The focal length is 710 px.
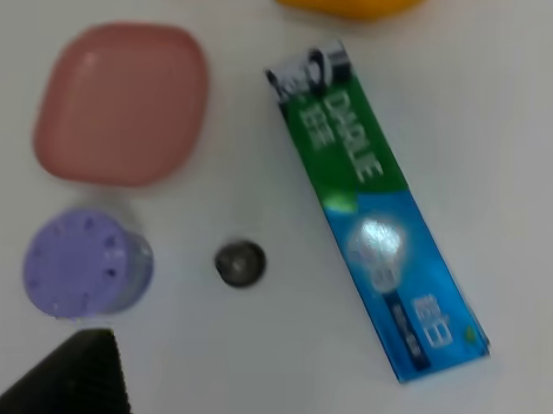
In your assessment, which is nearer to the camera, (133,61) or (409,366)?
(409,366)

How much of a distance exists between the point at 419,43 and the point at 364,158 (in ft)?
0.376

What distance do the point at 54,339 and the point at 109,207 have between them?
0.103m

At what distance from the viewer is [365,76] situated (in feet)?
1.685

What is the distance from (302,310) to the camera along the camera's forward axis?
18.94 inches

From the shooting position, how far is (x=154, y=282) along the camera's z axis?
20.31 inches

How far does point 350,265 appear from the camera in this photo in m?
0.438

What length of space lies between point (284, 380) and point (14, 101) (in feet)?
1.033

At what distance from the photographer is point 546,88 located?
47.7 cm

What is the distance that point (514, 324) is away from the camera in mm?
444

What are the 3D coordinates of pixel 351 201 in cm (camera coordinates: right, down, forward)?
(4.7, -0.4, 44.7)

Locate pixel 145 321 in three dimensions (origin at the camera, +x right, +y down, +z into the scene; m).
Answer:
(-0.092, 0.081, 0.510)

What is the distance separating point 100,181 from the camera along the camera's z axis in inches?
21.55

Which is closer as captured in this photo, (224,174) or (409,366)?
(409,366)

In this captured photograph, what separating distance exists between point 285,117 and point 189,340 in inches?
6.57

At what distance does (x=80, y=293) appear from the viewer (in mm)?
476

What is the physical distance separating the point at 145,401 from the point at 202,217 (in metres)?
0.133

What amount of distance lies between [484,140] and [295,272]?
15.6 cm

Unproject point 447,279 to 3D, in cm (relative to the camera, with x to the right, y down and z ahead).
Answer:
(10.1, 4.3, 41.8)

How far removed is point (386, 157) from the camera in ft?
1.468
